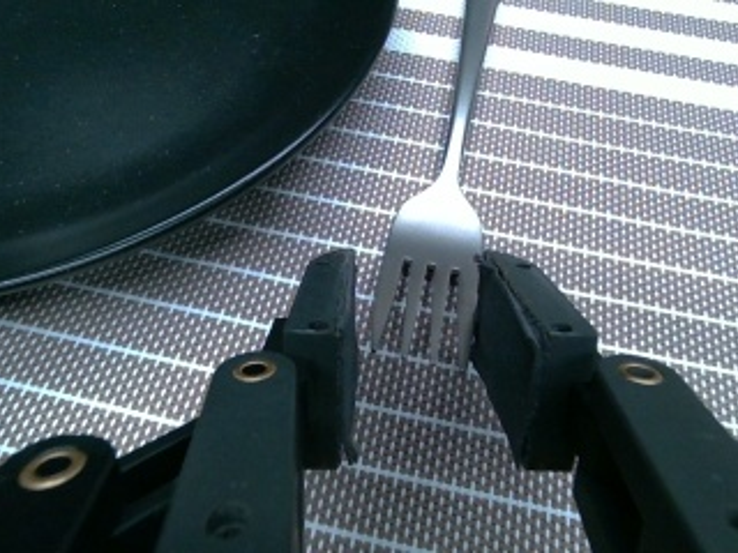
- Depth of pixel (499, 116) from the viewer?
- 15.0 centimeters
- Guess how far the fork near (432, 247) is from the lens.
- 12.4 centimeters
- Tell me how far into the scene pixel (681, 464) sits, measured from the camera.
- 5.2 centimeters
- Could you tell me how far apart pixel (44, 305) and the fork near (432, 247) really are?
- 9.3 centimeters
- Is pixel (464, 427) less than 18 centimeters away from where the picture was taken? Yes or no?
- Yes
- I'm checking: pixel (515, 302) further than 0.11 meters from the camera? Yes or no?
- No
